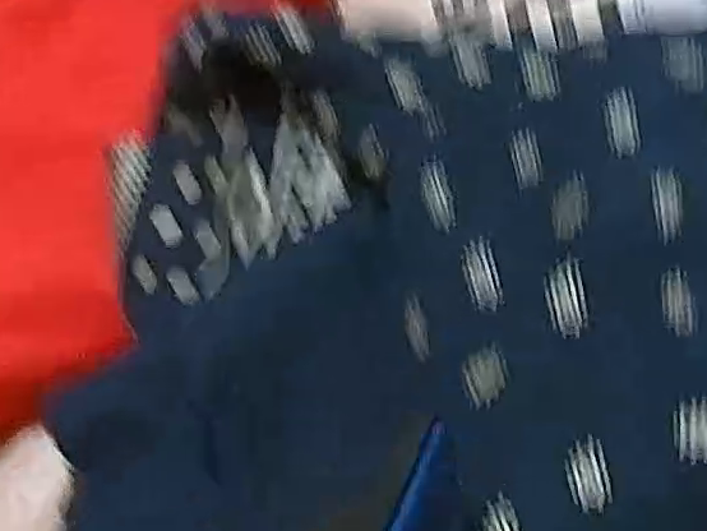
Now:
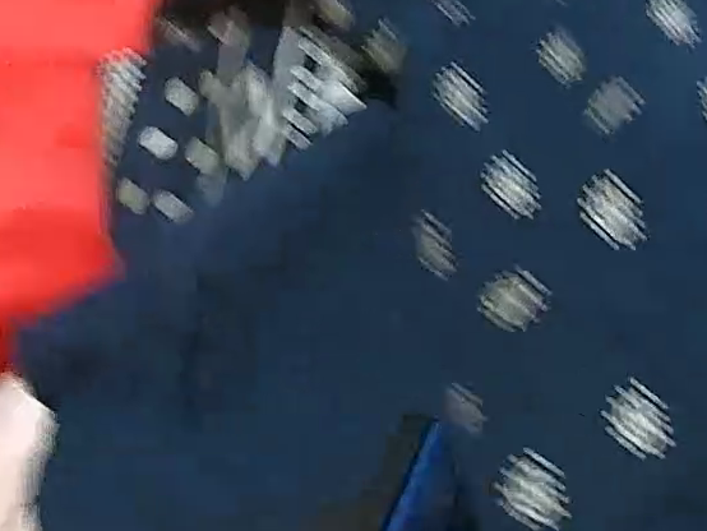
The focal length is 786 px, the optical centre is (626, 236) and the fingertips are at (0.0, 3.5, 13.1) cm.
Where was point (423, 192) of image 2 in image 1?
[405, 281]
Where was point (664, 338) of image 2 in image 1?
[614, 399]
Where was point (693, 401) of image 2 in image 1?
[638, 453]
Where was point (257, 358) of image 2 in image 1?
[261, 425]
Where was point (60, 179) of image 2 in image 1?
[75, 251]
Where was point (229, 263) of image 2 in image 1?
[235, 341]
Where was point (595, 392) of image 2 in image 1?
[556, 445]
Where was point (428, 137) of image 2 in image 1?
[409, 231]
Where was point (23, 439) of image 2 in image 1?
[43, 489]
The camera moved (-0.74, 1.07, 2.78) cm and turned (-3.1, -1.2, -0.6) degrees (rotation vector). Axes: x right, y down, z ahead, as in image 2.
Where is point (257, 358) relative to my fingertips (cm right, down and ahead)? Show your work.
In image 1: (261, 425)
Lens distortion: too large to triangulate
Depth by eye ≈ 17.0 cm
Right of the camera ≈ -8.8 cm
Down from the camera ≈ 2.9 cm
From the fingertips = (right, down, depth) − fingertips = (-8.8, 2.9, 17.0) − (0.0, 3.5, 13.1) = (-8.8, -0.6, 3.9) cm
Would the fingertips close on that exact spot? no
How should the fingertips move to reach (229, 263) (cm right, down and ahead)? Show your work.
In image 1: (235, 341)
Lens distortion: too large to triangulate
Depth by eye ≈ 17.8 cm
Right of the camera ≈ -9.9 cm
Down from the camera ≈ 0.7 cm
From the fingertips = (right, down, depth) − fingertips = (-9.9, 0.7, 17.8) − (0.0, 3.5, 13.1) = (-9.9, -2.8, 4.7) cm
Would the fingertips close on that exact spot? no
